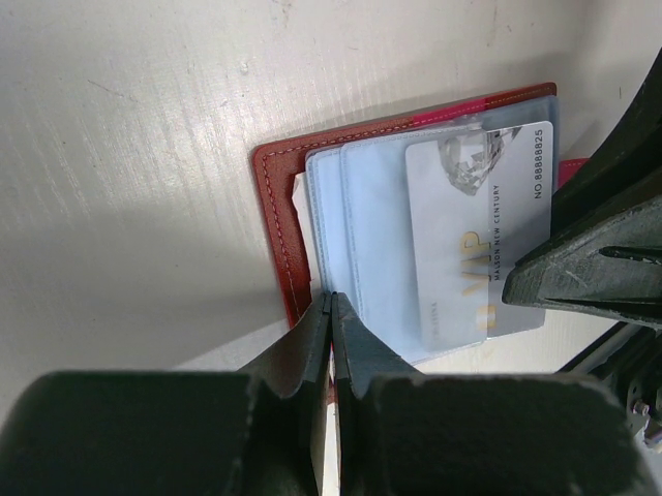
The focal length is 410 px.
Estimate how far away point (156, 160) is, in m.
0.112
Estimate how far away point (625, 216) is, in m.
0.132
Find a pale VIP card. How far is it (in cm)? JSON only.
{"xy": [479, 185], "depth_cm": 14.6}
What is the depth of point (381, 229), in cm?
14.5
